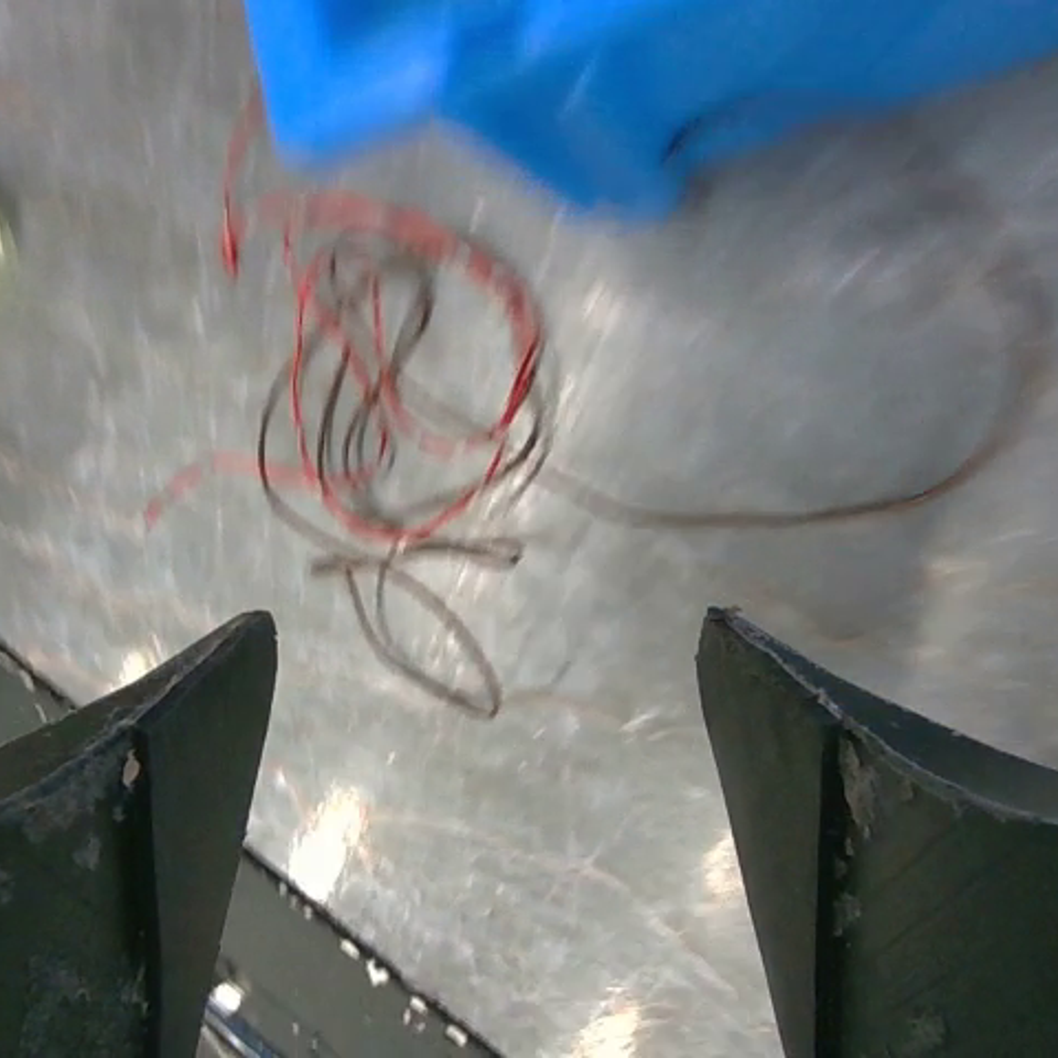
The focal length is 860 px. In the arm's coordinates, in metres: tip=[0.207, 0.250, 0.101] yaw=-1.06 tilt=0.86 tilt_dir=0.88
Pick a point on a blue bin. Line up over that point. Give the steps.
Blue bin: at (611, 98)
Going straight down, the gripper lands at: (615, 567)
Error right in the picture ≈ 0.020 m
Error up in the picture ≈ 0.089 m
Picture right, in the arm's axes = (cos(yaw), sin(yaw)) = (cos(-1.06), sin(-1.06)) = (0.489, -0.872)
Picture up, in the arm's axes = (-sin(yaw), cos(yaw)) = (0.872, 0.489)
Move = error right × picture right + error up × picture up = 0.020 × (0.489, -0.872) + 0.089 × (0.872, 0.489) = (0.087, 0.026) m
Target = tip + move = (0.207, 0.250) + (0.087, 0.026) = (0.294, 0.276) m
Distance to move = √(0.087² + 0.026²) = 0.091 m
Lined up already (within 0.02 m)? 0.091 ≥ 0.02, so no
